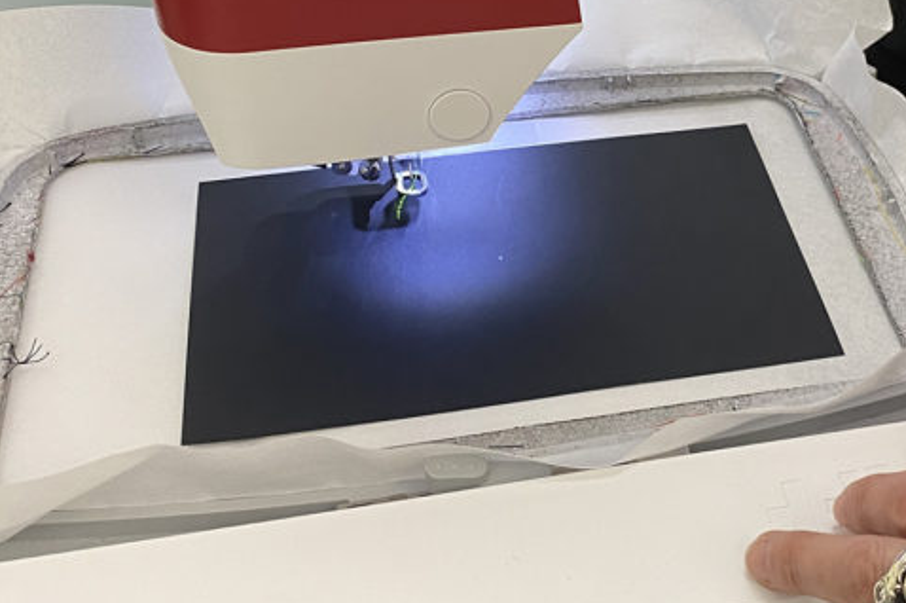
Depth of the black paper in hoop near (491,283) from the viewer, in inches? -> It's 24.2 inches away.
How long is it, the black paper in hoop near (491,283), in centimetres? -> I make the black paper in hoop near (491,283) about 19.9 centimetres.
